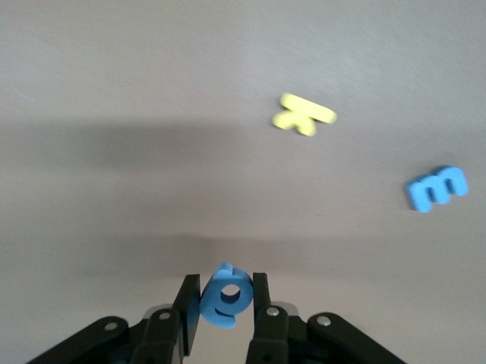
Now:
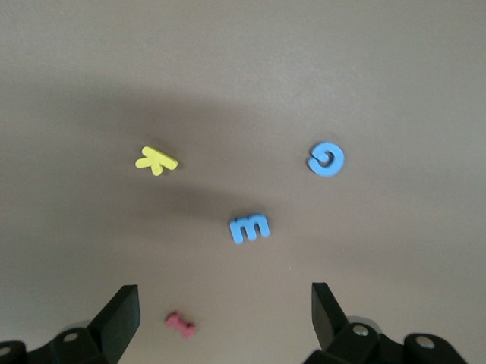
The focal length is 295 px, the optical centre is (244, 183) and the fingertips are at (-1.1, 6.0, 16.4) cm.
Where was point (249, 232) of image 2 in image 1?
[439, 193]
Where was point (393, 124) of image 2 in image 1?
out of view
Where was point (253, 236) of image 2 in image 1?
[444, 196]
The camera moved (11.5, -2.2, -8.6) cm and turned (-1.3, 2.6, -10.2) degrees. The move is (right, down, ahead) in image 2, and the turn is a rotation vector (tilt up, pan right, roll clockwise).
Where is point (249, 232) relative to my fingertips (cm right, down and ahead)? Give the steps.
In image 1: (439, 193)
Lens distortion: small
With the camera's turn undone = (439, 193) rotated by (1.3, -2.6, 10.2) degrees = (416, 218)
Parallax in x = 416 - 249 = 167 px
Pixels from centre = 416 - 244 = 172 px
Depth = (focal length × move right - pixels from centre × move ahead) / parallax = (295 × 11.5 - 172 × (-8.6)) / 167 = (3392.5 - (-1479.2)) / 167 = 4871.7 / 167 = 29.2 cm
Right of the camera = (x - centre x) × depth / focal length = (249 - 244) × 29.2 / 295 = 0.5 cm
Down from the camera = (y - centre y) × depth / focal length = (232 - 183) × 29.2 / 295 = 4.9 cm
Offset = (right, down, depth) - fingertips = (0.5, 4.9, 29.2) - (-1.1, 6.0, 16.4) = (1.6, -1.1, 12.8) cm
Between the fingers? no
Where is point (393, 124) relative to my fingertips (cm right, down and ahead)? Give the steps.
In image 1: out of view, so can't triangulate
Depth ≈ 27.2 cm
Right of the camera ≈ 13.9 cm
Down from the camera ≈ -5.5 cm
Offset = (right, down, depth) - fingertips = (13.9, -5.5, 27.2) - (-1.1, 6.0, 16.4) = (15.0, -11.5, 10.8) cm
Between the fingers? no
